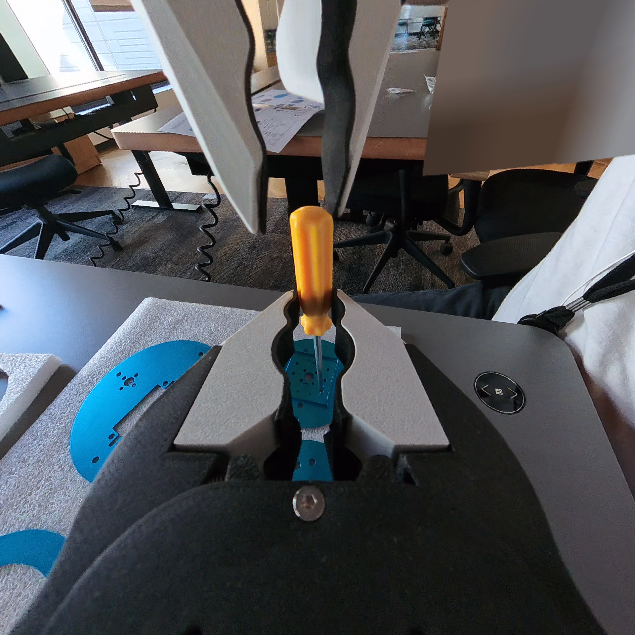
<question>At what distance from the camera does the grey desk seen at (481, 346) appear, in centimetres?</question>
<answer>23.6 cm</answer>
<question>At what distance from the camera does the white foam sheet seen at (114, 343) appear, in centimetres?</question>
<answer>25.9 cm</answer>
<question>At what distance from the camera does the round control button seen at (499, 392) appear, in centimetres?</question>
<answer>20.7 cm</answer>
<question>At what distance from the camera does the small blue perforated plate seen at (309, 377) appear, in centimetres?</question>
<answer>22.0 cm</answer>
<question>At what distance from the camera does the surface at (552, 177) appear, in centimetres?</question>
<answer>98.1 cm</answer>
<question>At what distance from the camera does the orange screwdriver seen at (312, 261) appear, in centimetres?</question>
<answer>11.3 cm</answer>
